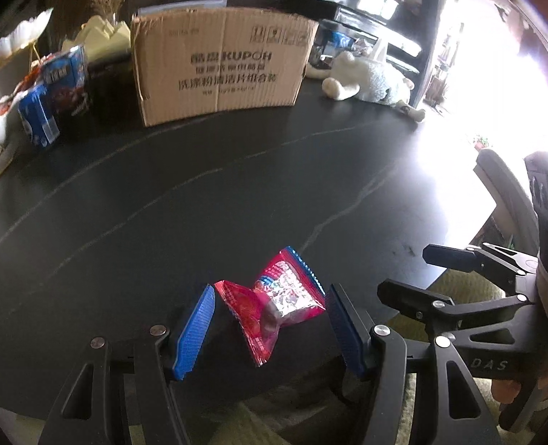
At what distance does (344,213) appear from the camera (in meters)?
0.216

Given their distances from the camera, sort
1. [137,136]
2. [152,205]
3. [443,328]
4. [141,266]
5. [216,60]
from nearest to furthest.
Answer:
[443,328] < [141,266] < [152,205] < [216,60] < [137,136]

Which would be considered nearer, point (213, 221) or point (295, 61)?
point (213, 221)

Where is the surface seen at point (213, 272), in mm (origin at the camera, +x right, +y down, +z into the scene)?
(-46, 38, 160)

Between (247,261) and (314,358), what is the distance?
0.091 m

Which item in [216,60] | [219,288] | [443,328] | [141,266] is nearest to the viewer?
[443,328]

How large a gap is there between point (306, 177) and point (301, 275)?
4.62 inches

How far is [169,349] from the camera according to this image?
0.063 m

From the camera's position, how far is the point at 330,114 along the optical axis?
0.338m

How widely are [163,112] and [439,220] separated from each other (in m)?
0.403

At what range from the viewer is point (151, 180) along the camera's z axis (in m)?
0.197

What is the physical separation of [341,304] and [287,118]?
0.284 metres

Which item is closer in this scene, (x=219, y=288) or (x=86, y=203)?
(x=219, y=288)

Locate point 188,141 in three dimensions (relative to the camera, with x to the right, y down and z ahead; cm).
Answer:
(-10.0, -9.7, 23.7)

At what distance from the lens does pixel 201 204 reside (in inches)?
7.53

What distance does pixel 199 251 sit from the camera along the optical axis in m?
0.167

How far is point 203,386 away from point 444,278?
0.272 metres

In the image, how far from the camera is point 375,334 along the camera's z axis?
68 mm

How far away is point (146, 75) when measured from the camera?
0.592 ft

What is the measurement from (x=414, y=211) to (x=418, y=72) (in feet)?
7.325

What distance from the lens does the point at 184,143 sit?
23.3cm

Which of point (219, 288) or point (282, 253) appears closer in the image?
point (219, 288)

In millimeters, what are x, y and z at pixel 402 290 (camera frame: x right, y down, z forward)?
(79, 41, 115)
